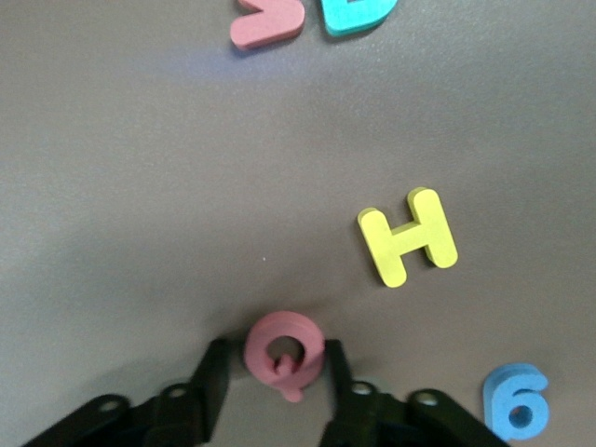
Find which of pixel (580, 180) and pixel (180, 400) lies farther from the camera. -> pixel (580, 180)
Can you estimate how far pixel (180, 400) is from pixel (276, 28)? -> 12.2 cm
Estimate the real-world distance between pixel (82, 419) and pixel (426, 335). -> 12.5 cm
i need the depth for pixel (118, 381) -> 15.8 cm
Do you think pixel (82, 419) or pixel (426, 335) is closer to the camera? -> pixel (82, 419)
